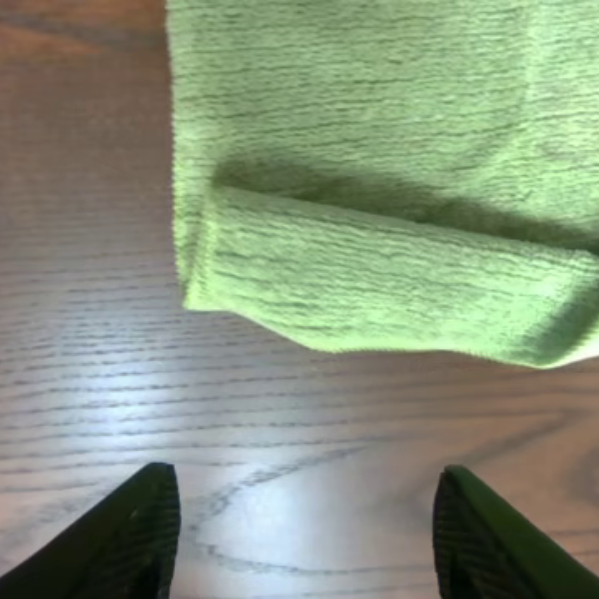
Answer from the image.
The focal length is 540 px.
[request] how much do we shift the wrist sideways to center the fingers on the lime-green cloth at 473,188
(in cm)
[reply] right: 7.4
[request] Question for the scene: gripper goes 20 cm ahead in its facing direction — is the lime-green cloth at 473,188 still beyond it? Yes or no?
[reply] No.
